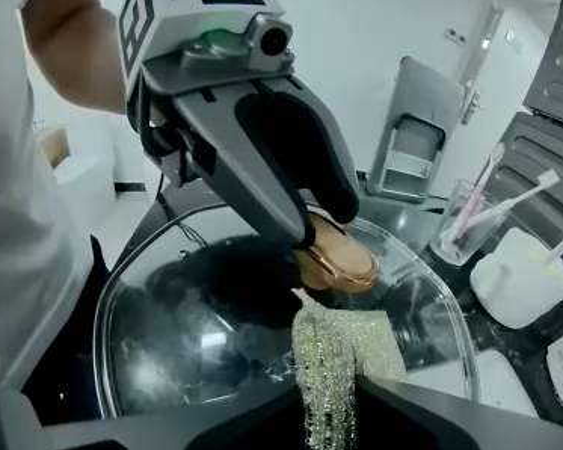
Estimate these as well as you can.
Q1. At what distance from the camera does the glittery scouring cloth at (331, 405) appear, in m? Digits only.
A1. 0.068

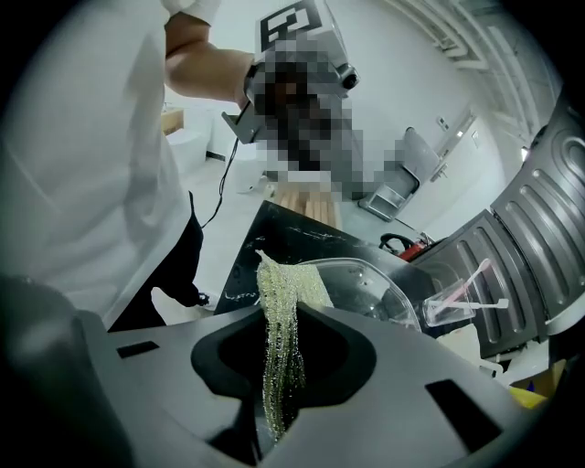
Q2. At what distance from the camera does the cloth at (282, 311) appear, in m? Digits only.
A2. 0.084

